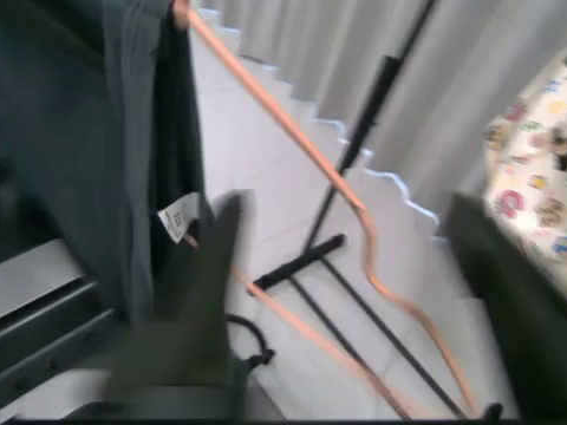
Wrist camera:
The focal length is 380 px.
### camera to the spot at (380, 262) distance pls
1363mm

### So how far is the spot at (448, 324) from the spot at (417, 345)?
162mm

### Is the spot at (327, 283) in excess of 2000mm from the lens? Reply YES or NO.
NO

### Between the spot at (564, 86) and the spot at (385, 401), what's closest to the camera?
the spot at (564, 86)

